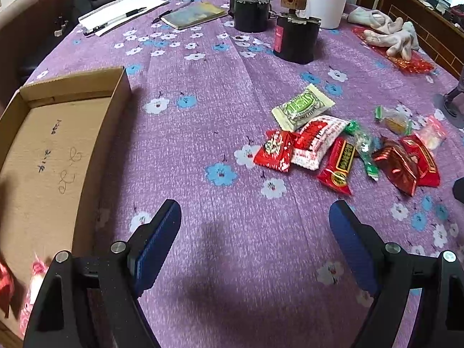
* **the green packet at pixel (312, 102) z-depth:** 198 millimetres
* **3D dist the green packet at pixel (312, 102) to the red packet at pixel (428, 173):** 141 millimetres
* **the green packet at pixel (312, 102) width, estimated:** 26 millimetres
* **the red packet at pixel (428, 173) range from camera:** 168 millimetres
